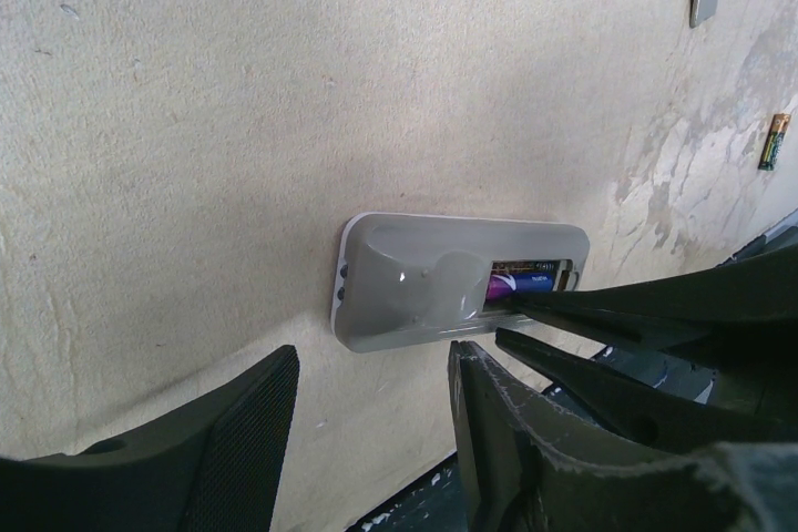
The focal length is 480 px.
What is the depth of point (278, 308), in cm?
16.0
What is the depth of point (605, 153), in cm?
24.6
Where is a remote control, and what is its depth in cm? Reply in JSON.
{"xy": [427, 283], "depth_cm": 16.5}
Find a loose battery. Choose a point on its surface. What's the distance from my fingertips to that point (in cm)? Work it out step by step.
Where the fingertips would meet: at (379, 348), depth: about 14.8 cm
Loose battery: at (775, 141), depth: about 36.8 cm
Forward = object depth - fingertip depth = 36.8 - 14.8 = 22.0 cm
Right of the fingertips: about 29.7 cm
Down from the fingertips: about -12.5 cm
Straight-line distance = sqrt(forward^2 + right^2 + down^2) = sqrt(22.0^2 + 29.7^2 + (-12.5)^2) = 39.0 cm
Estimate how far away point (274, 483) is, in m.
0.119
